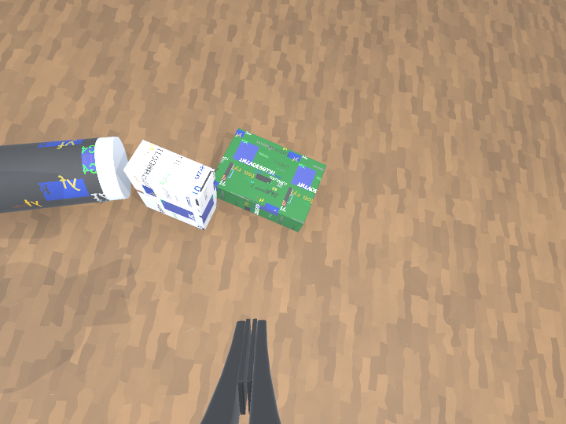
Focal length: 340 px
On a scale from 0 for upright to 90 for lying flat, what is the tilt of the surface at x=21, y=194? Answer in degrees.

34

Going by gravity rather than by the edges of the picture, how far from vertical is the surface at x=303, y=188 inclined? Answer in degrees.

90

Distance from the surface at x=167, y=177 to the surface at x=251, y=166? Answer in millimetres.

100

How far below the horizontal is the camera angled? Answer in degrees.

68

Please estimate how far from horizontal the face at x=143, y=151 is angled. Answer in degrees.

0

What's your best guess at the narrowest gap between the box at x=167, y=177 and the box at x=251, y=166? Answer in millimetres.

7

